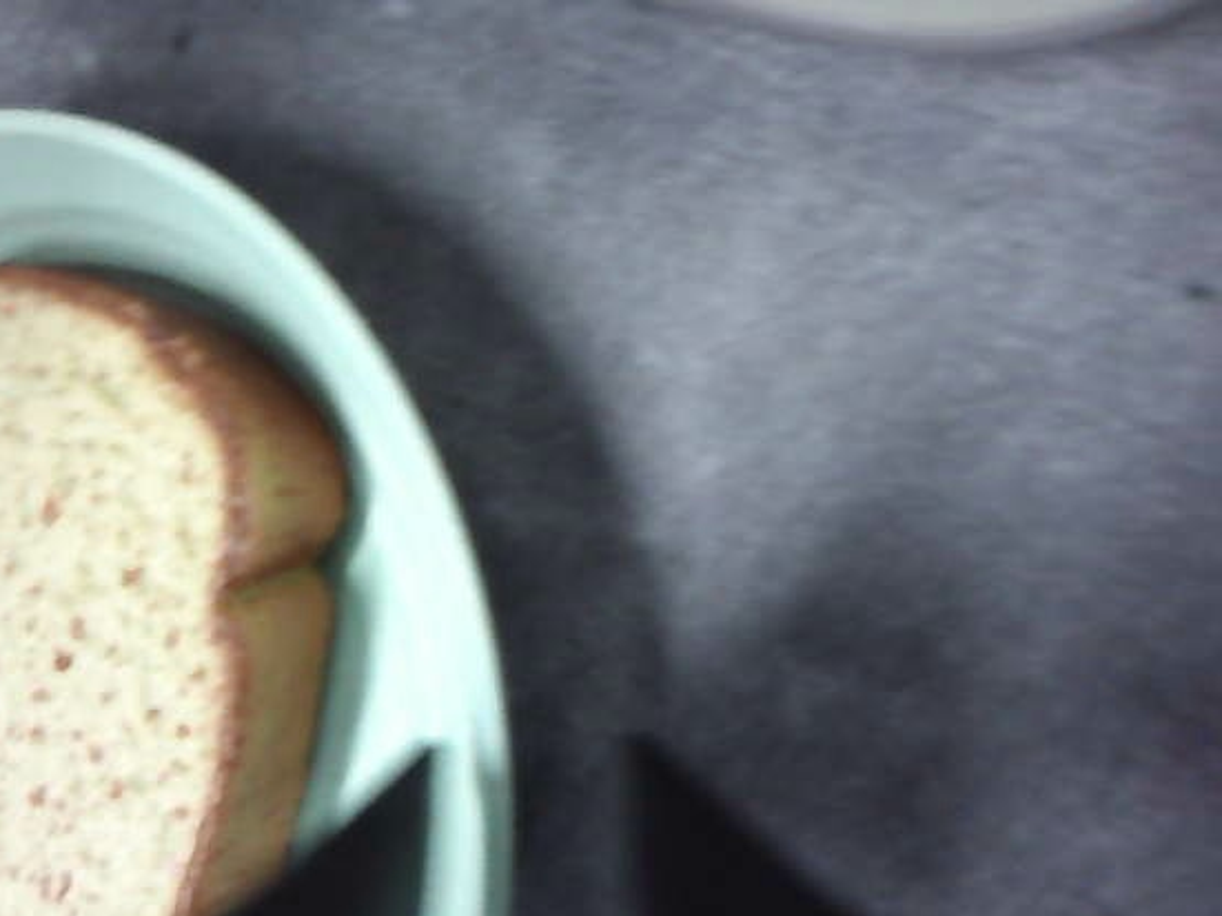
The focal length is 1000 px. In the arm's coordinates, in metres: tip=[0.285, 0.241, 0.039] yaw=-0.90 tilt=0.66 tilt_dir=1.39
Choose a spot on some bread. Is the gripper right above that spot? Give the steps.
Bread: pixel (3, 666)
Going straight down, the gripper lands at: (537, 769)
Error right in the picture ≈ -0.083 m
Error up in the picture ≈ 0.011 m
Picture right, in the arm's axes = (cos(yaw), sin(yaw)) = (cos(-0.90), sin(-0.90)) = (0.622, -0.783)
Picture up, in the arm's axes = (-sin(yaw), cos(yaw)) = (0.783, 0.622)
Move = error right × picture right + error up × picture up = -0.083 × (0.622, -0.783) + 0.011 × (0.783, 0.622) = (-0.043, 0.072) m
Goal = tip + move = (0.285, 0.241) + (-0.043, 0.072) = (0.242, 0.313) m
Distance to move = √((-0.043)² + 0.072²) = 0.084 m
Lined up (within 0.02 m)? 0.084 ≥ 0.02, so no
